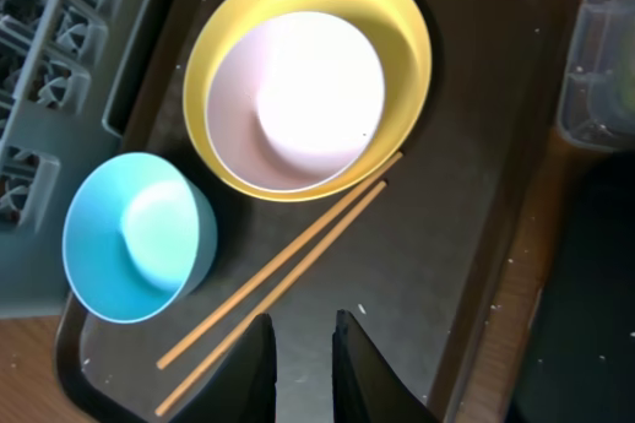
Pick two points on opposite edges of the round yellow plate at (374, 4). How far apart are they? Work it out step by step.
Real span ≈ 18.4 cm
Opposite edges: (184, 91), (427, 91)
Span in the image = 427 − 184 = 243 px
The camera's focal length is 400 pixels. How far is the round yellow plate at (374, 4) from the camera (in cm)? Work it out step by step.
Distance = focal length × real span / span in the image = 400 × 18.4 / 243 = 30.3 cm
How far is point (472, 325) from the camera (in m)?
0.24
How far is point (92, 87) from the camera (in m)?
0.31
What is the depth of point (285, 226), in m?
0.29
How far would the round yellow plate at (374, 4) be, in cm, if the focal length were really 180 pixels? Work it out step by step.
Distance = focal length × real span / span in the image = 180 × 18.4 / 243 = 13.6 cm
